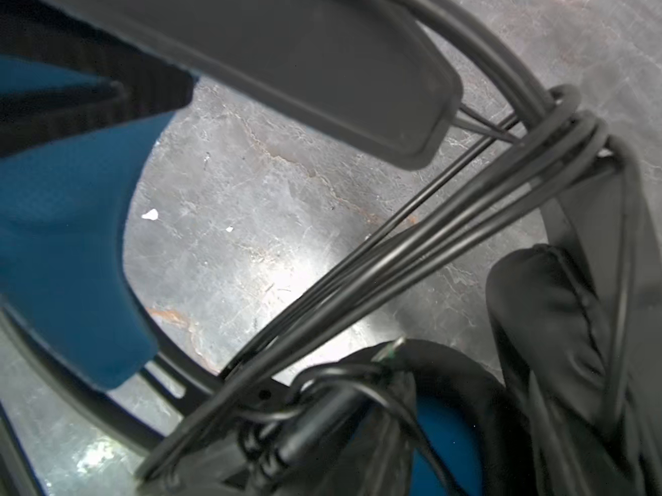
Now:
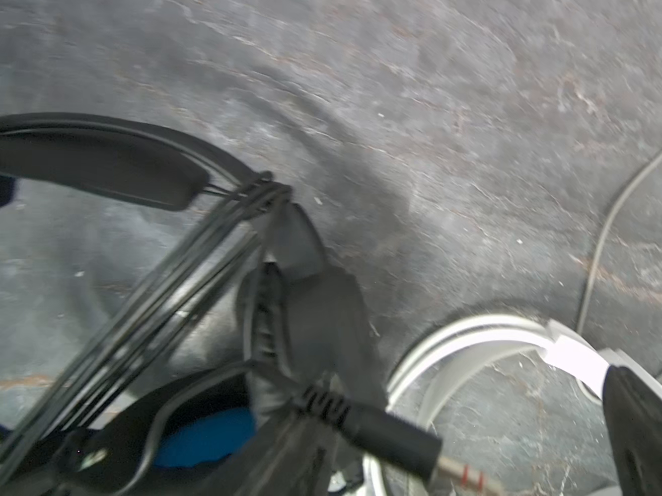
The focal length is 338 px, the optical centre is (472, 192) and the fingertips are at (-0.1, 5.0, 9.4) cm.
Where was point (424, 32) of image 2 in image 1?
[591, 61]
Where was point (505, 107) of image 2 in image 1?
out of view
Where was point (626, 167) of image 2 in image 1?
out of view
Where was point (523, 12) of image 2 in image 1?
out of view
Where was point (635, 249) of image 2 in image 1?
out of view
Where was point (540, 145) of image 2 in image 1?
out of view
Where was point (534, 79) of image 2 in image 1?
out of view
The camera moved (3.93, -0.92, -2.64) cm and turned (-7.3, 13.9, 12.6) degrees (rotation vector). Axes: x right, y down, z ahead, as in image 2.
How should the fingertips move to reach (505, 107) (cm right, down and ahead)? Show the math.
Match in image 1: out of view, so can't triangulate
Depth by eye: about 26.4 cm
Right of the camera: about 2.6 cm
Down from the camera: about -6.2 cm
From the fingertips = (right, down, depth) - fingertips = (2.6, -6.2, 26.4) - (-0.1, 5.0, 9.4) = (2.7, -11.2, 17.0) cm
Would closing now pinch that exact spot? no
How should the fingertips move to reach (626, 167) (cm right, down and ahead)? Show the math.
Match in image 1: out of view, so can't triangulate
Depth by eye: about 28.3 cm
Right of the camera = (x - centre x) * depth / focal length = (626 - 472) * 28.3 / 338 = 12.9 cm
Down from the camera = (y - centre y) * depth / focal length = (167 - 192) * 28.3 / 338 = -2.1 cm
From the fingertips = (right, down, depth) - fingertips = (12.9, -2.1, 28.3) - (-0.1, 5.0, 9.4) = (13.0, -7.1, 18.9) cm
Would closing now pinch that exact spot? no
